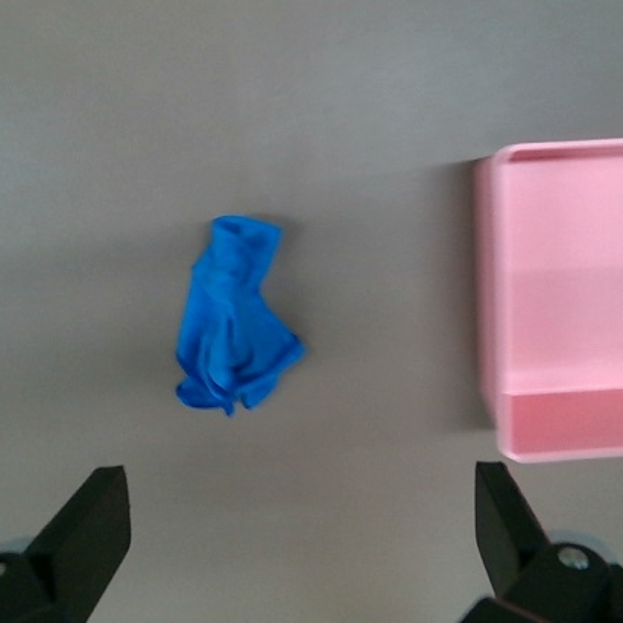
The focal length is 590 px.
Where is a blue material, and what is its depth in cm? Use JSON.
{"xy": [234, 353], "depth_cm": 48.9}
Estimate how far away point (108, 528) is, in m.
0.137
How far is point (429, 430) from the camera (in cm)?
54.0
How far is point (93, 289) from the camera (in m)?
0.517
